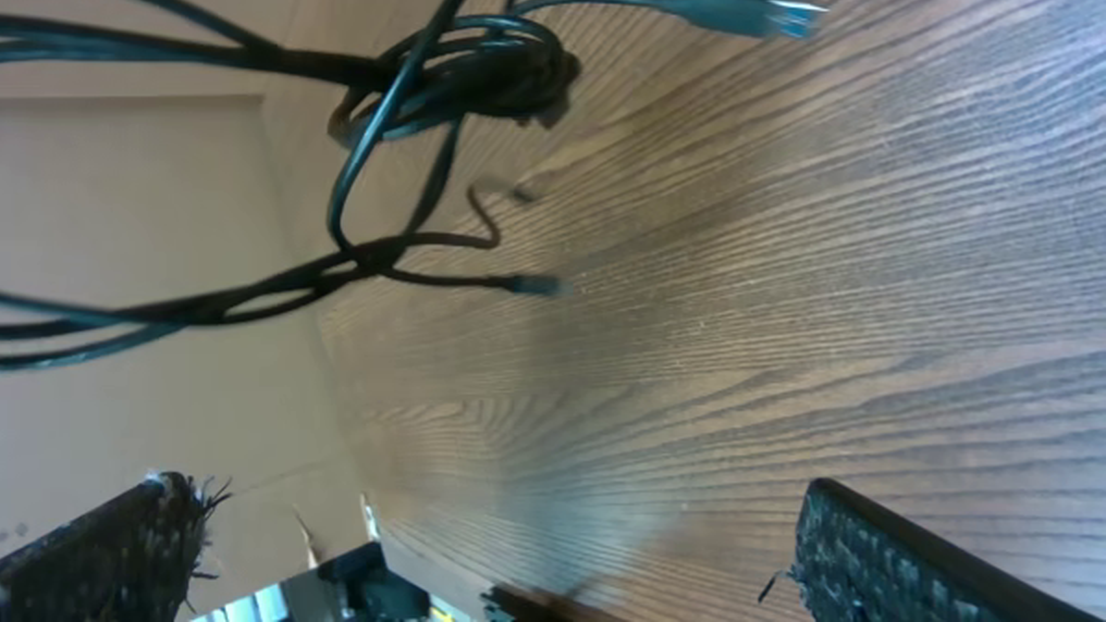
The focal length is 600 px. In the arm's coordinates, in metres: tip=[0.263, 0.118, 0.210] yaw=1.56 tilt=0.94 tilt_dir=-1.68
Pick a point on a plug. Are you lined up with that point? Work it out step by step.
Plug: at (733, 10)
Where the gripper would land if it went straight down: (998, 259)
Offset right in the picture ≈ -0.124 m
Offset up in the picture ≈ 0.091 m
Picture right, in the arm's axes = (cos(yaw), sin(yaw)) = (cos(1.56), sin(1.56)) = (0.011, 1.000)
Picture up, in the arm's axes = (-sin(yaw), cos(yaw)) = (-1.000, 0.011)
Move = offset right × picture right + offset up × picture up = -0.124 × (0.011, 1.000) + 0.091 × (-1.000, 0.011) = (-0.092, -0.123) m
Target = tip + move = (0.263, 0.118) + (-0.092, -0.123) = (0.171, -0.005) m
Length of the move = √((-0.092)² + (-0.123)²) = 0.154 m
Lined up (within 0.02 m)? 0.154 ≥ 0.02, so no
